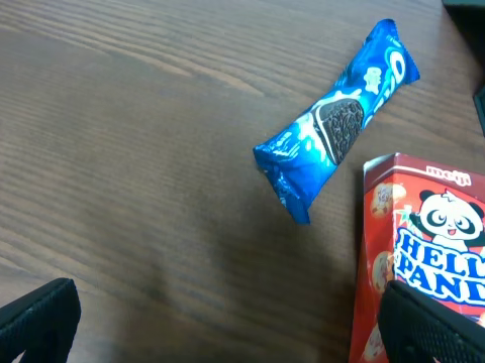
Input: Would you say the blue packet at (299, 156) is left or right of the gripper? Answer in JSON.
Output: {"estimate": "right"}
Input: Which way should I jog the tool to line it up with the Hello Panda box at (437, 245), left or right? Answer in JSON.
Output: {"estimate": "right"}
Input: From the fingertips, how far forward (along the gripper axis) is the Hello Panda box? (in m) Answer in JSON.
Output: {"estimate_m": 0.057}
Input: how far forward along the tool axis is the blue packet relative to the finger tips
(in m) Answer in JSON.
Output: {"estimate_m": 0.101}
